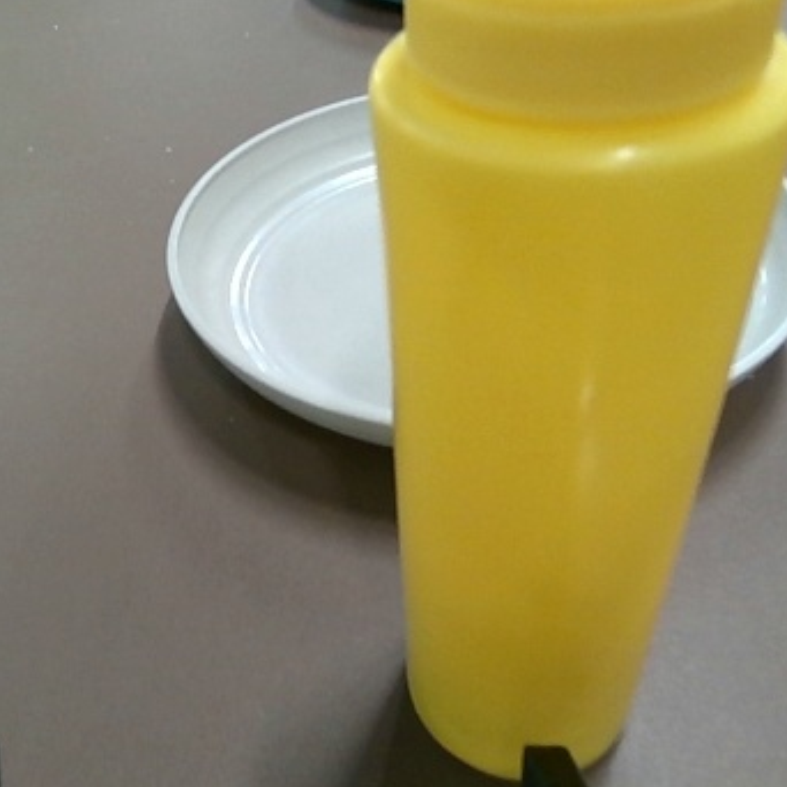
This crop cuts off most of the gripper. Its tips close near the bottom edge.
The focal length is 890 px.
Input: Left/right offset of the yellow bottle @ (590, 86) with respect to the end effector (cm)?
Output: 3.4cm right.
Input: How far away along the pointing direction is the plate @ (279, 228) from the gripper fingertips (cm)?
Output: 16.7cm.
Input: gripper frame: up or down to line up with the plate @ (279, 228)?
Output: Up.
